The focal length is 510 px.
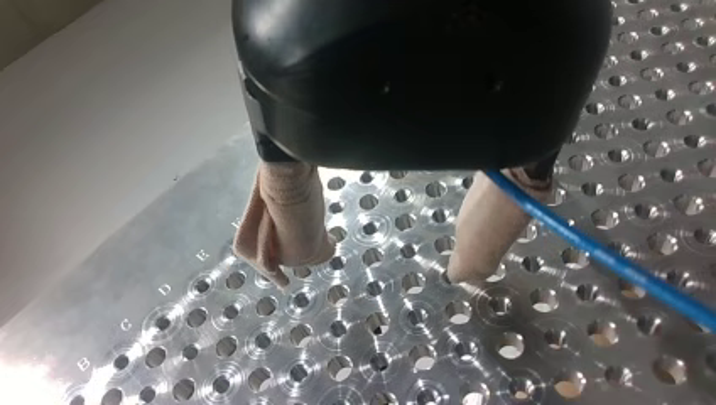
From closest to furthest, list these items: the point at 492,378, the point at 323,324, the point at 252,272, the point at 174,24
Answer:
the point at 492,378, the point at 323,324, the point at 252,272, the point at 174,24

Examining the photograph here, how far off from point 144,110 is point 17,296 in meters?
0.622

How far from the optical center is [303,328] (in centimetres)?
18.7

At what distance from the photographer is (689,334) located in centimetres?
15.4

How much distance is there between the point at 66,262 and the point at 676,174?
4.321 ft

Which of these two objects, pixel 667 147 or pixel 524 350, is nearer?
pixel 524 350

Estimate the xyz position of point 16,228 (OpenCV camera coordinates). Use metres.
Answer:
(-0.894, 0.026, 1.322)

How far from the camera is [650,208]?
183 mm

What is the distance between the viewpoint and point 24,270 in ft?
4.020

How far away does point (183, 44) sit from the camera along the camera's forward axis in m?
1.711

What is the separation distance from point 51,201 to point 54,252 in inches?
7.35

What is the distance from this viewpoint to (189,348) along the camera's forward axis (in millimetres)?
193

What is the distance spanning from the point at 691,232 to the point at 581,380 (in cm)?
6.6

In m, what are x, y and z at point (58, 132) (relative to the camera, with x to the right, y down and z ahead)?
(-0.921, -0.260, 1.552)

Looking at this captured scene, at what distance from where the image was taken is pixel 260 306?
0.198 m

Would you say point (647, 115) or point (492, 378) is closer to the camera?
point (492, 378)

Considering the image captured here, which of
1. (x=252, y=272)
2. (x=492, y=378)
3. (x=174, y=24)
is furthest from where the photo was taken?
(x=174, y=24)

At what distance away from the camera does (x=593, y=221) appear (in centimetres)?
18.6

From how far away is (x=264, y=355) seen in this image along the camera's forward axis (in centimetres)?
18.4

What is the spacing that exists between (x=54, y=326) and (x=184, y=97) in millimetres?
1428

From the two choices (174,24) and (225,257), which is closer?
(225,257)

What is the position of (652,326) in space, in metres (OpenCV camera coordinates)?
(0.089, 0.033, 0.159)
